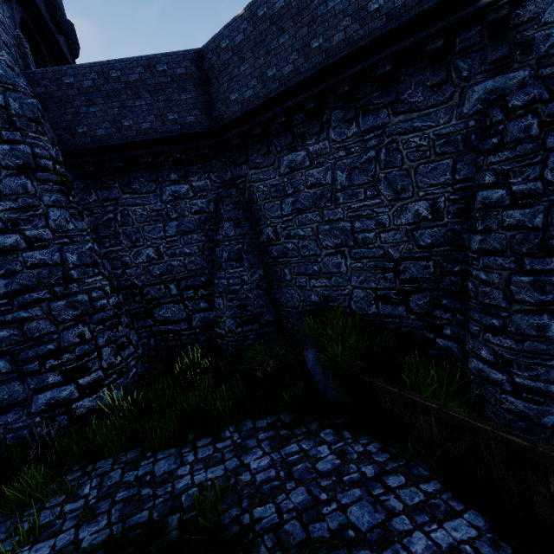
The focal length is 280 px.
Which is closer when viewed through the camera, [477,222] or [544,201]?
[544,201]

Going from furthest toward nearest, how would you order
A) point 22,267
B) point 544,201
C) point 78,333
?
1. point 78,333
2. point 22,267
3. point 544,201

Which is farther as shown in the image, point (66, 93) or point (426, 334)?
point (66, 93)

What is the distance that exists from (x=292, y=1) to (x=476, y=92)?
505cm

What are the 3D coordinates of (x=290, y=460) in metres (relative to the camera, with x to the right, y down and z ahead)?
(0.25, 3.44, 5.20)

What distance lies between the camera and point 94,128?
9.33m

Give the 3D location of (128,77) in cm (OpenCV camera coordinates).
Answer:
(-492, -661, 917)

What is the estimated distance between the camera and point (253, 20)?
25.5 feet

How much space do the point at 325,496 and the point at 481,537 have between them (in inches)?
78.2

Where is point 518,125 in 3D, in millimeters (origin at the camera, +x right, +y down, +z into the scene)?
(4412, -2754, 5051)

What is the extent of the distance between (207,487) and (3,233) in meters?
7.67

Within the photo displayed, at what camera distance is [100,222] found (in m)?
10.3

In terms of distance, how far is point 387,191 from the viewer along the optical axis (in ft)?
23.5

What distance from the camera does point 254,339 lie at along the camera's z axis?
9914mm

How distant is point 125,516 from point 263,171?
924 centimetres

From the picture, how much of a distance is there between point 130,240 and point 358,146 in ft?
28.2

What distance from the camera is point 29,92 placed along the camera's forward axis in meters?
7.77

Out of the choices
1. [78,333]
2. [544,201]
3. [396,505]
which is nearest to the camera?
[396,505]

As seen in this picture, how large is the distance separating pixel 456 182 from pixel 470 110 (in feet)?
4.64

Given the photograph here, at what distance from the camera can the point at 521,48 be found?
511cm

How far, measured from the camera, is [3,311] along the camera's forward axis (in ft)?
22.7

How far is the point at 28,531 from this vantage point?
4.71 metres

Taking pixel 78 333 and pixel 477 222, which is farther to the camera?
pixel 78 333
